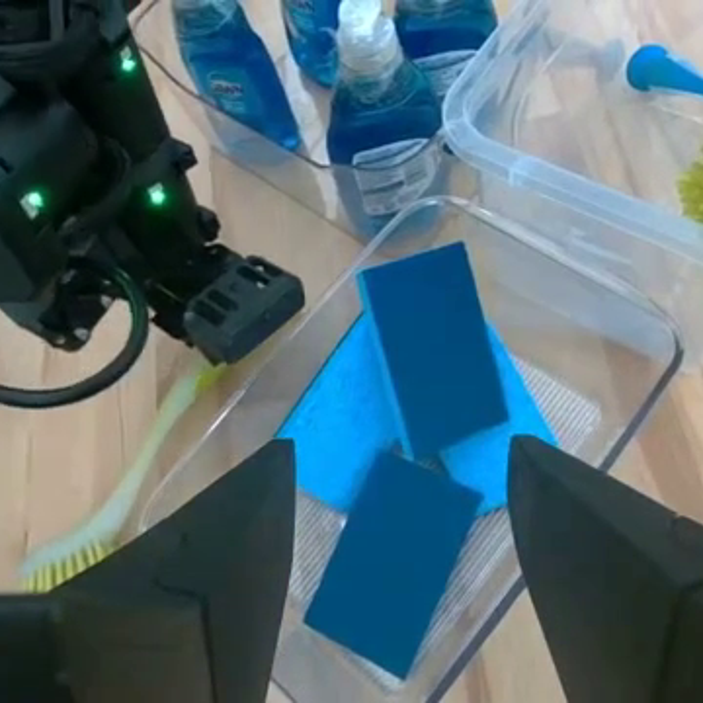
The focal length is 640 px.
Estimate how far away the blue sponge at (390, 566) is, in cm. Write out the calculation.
Actual size ≈ 10.4 cm
Edges: (354, 651), (432, 470)
Size in the image = √((432 − 354)² + (651 − 470)²) = 197 px
Distance = focal length × actual size / size in the image = 640 × 10.4 / 197 = 33.8 cm
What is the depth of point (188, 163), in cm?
31.4
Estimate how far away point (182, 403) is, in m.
0.418
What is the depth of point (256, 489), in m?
0.083
